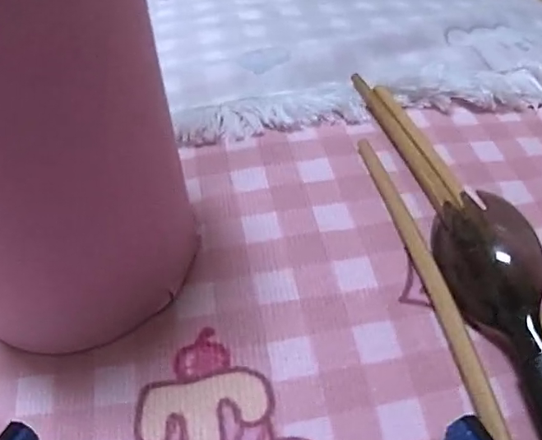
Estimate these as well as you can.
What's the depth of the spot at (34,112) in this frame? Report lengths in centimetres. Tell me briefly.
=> The spot at (34,112) sits 8.6cm from the camera.
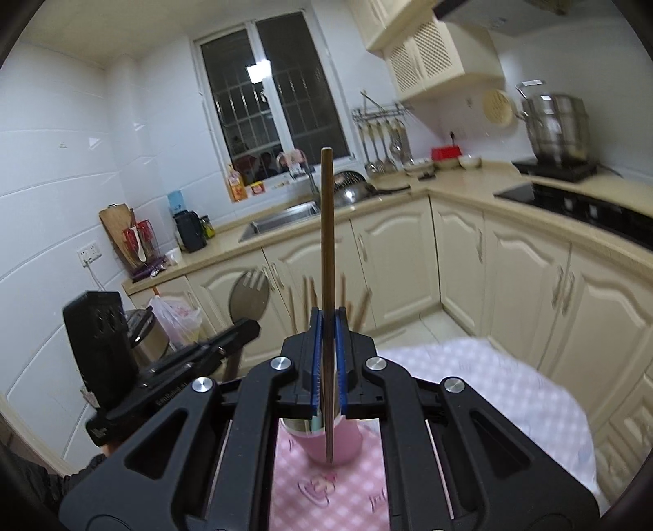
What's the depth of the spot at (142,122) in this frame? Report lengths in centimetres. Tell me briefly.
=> The spot at (142,122) sits 121.7cm from the camera.
